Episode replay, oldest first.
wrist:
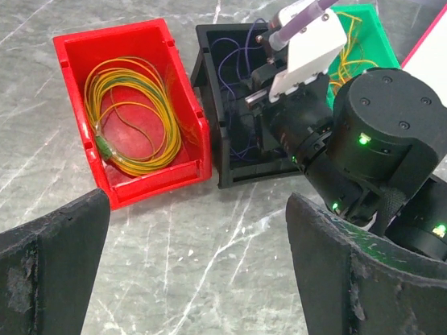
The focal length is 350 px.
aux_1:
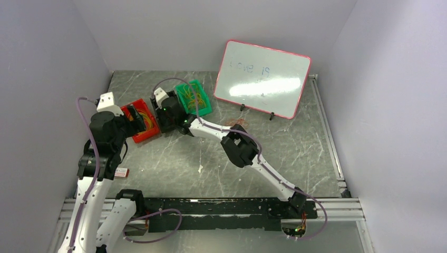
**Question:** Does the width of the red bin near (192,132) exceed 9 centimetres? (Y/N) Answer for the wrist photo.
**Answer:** Y

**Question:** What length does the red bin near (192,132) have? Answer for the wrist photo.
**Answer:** 18 centimetres.

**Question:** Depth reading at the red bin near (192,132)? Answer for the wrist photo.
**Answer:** Its depth is about 38 centimetres.

